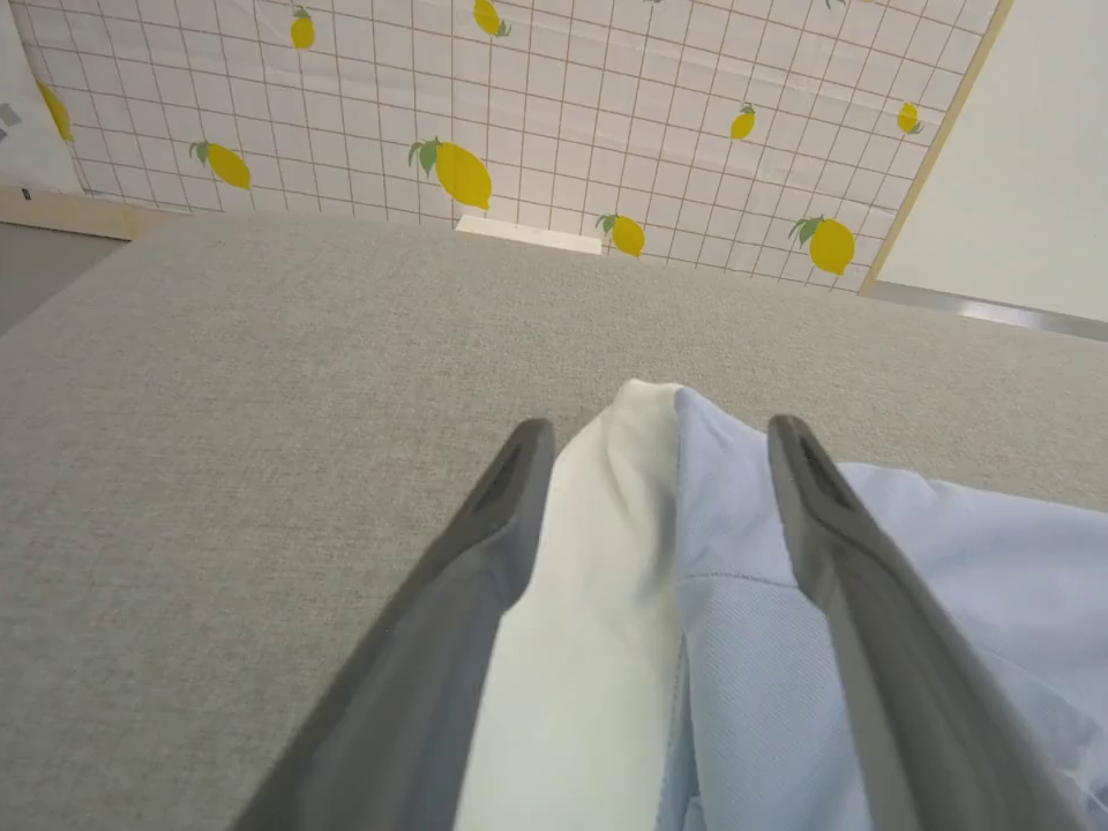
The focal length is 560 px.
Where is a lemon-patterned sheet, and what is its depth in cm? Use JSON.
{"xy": [704, 130], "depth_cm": 81.2}
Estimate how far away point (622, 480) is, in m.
0.224
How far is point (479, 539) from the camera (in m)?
0.082
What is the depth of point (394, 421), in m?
0.237
